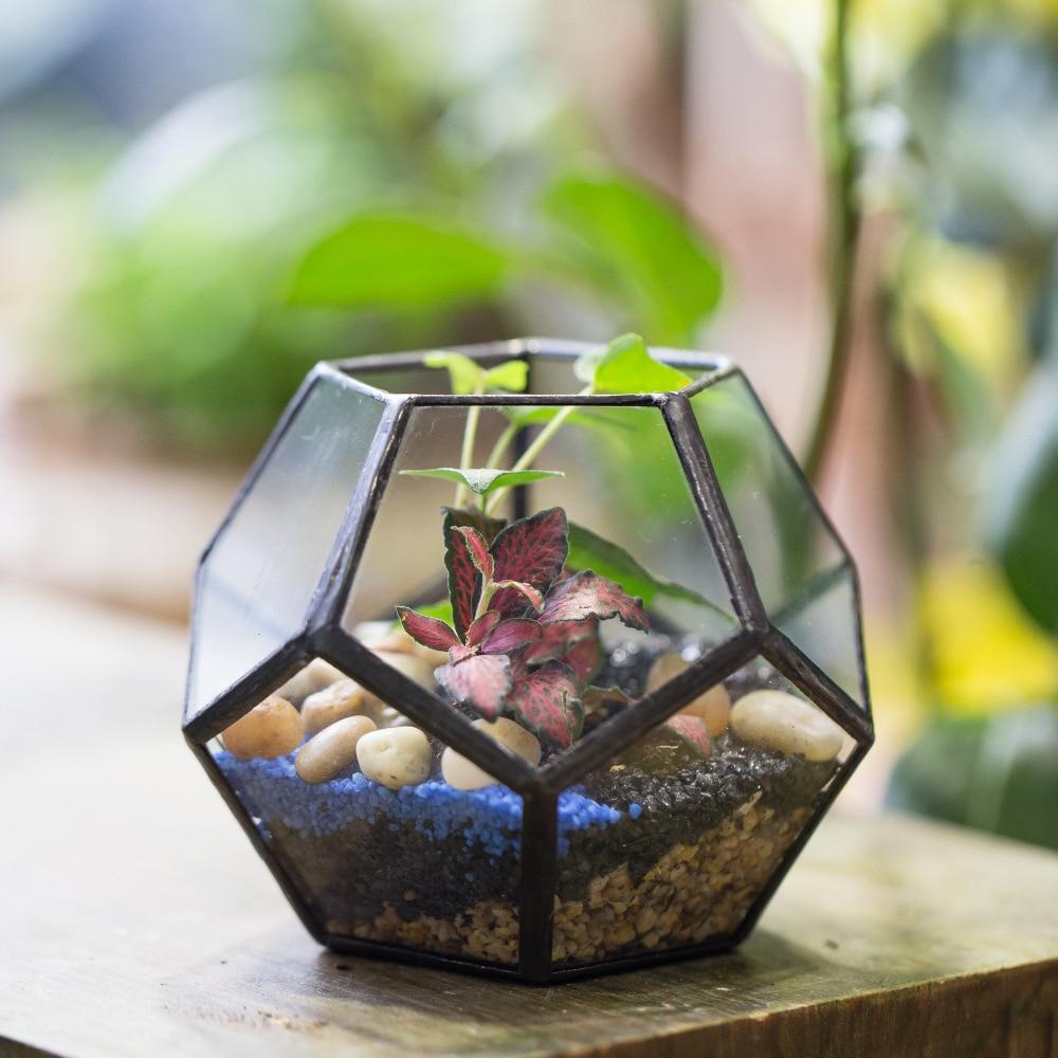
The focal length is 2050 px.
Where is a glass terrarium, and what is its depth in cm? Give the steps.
Position in the image: (528, 658)
Edge pixels: (195, 632), (867, 690)
Apparent span = √((867 − 195)² + (690 − 632)²) = 674 px
Actual span ≈ 14.8 cm
Distance = focal length × actual span ÷ apparent span = 2050 × 14.8 ÷ 674 = 45.0 cm
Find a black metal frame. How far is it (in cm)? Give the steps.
Position in the image: (458, 725)
Edge pixels: (188, 667), (860, 645)
Apparent span = √((860 − 188)² + (667 − 645)²) = 672 px
Actual span ≈ 14.3 cm
Distance = focal length × actual span ÷ apparent span = 2050 × 14.3 ÷ 672 = 43.6 cm
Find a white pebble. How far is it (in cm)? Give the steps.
Position in the image: (786, 725)
Edge pixels: (732, 708), (842, 743)
Apparent span = √((842 − 732)² + (743 − 708)²) = 115 px
Actual span ≈ 2.5 cm
Distance = focal length × actual span ÷ apparent span = 2050 × 2.5 ÷ 115 = 44.6 cm
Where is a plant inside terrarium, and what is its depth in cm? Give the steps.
Position in the image: (533, 566)
Edge pixels: (524, 366), (524, 725)
Apparent span = 725 − 366 = 359 px
Actual span ≈ 7.6 cm
Distance = focal length × actual span ÷ apparent span = 2050 × 7.6 ÷ 359 = 43.4 cm
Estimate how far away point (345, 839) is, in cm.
44.8
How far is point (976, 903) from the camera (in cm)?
52.8
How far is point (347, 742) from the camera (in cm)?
43.6
